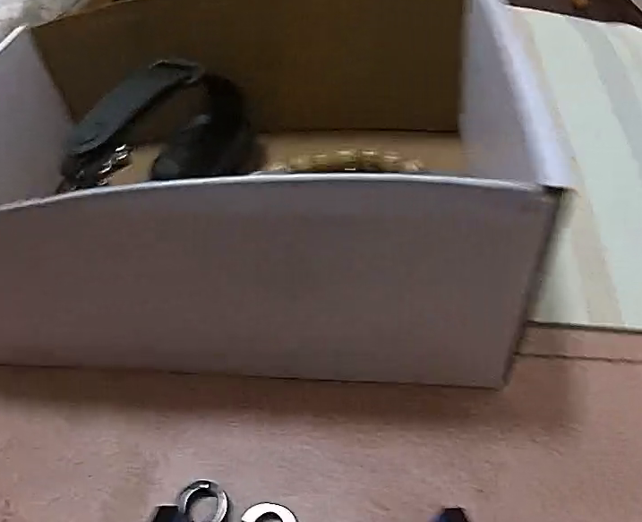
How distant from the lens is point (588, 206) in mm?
182

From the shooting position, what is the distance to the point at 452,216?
0.319 ft

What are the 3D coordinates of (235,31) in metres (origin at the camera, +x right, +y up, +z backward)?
(-0.031, 0.087, -0.193)

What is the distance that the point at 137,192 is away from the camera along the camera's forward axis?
10.0 cm

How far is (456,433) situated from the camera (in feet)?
0.429

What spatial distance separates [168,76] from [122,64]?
0.051 metres

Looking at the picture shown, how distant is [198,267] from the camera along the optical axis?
0.116 metres

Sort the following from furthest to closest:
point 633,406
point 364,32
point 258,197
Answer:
point 364,32 > point 633,406 > point 258,197

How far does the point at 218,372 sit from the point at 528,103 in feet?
0.344

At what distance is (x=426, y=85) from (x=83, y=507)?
0.182m

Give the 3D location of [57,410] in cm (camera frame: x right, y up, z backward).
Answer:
(-7.9, -4.2, -14.7)

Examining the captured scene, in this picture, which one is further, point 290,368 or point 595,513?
point 290,368

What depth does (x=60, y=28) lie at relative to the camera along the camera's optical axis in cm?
19.2

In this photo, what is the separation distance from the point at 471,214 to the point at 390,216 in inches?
0.57

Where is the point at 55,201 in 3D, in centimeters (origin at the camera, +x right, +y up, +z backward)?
(-5.3, 1.4, -10.3)

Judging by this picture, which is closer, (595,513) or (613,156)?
(595,513)

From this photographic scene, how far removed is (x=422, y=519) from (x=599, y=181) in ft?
0.470

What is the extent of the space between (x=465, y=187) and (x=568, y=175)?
1.9 cm

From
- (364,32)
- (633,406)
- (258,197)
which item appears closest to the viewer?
(258,197)

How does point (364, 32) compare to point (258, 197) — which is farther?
point (364, 32)

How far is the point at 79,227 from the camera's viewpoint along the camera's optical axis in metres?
0.109

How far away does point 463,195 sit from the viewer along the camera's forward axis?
9.3cm

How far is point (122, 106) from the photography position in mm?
161
